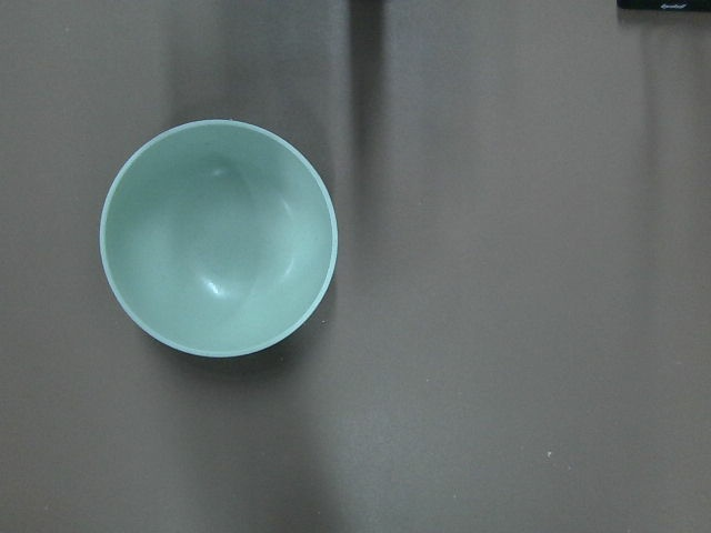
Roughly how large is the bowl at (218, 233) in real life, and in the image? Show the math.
Physical span ≈ 13.4 cm
Opposite edges: (100, 238), (337, 238)
Span in pixels = 337 - 100 = 237 px
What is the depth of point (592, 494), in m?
0.360
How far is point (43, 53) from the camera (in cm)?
34.3
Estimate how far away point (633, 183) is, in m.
0.354
